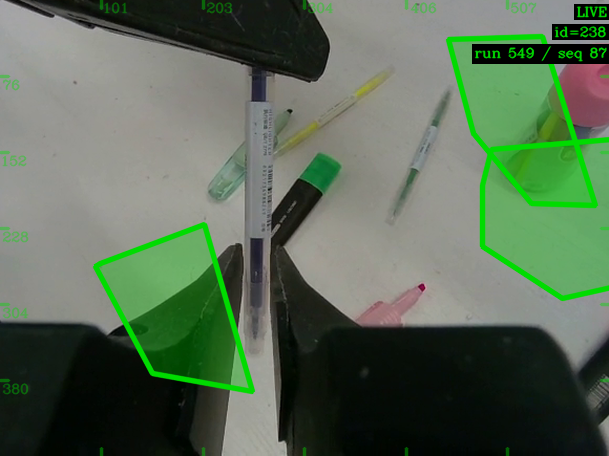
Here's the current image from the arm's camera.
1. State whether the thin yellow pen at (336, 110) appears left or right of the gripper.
From what I can see, right.
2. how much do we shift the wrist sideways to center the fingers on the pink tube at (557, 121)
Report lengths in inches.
From here, 7.6 inches to the right.
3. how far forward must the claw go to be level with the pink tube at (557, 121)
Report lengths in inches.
5.4 inches in the pointing direction.
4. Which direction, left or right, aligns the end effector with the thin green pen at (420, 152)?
Right, as far as I can tell.
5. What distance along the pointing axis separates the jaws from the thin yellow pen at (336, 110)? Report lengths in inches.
9.8 inches along the approach axis.
